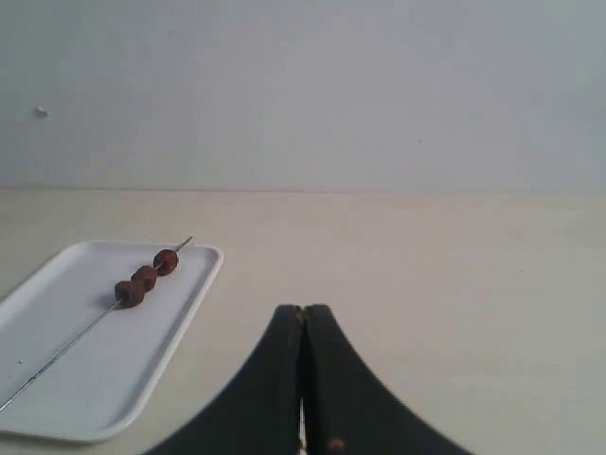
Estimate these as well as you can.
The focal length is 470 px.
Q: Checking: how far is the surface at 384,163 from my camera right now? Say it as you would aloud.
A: sixty-seven centimetres
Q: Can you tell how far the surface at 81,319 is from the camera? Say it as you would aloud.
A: forty-five centimetres
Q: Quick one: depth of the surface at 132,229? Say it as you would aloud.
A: sixty-two centimetres
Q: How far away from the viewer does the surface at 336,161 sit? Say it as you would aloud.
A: sixty-seven centimetres
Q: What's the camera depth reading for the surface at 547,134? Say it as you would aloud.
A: sixty-two centimetres
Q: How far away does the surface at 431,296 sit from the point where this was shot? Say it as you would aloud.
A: forty-seven centimetres
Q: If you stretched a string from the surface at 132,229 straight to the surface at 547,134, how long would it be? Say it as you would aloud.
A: fifty-six centimetres
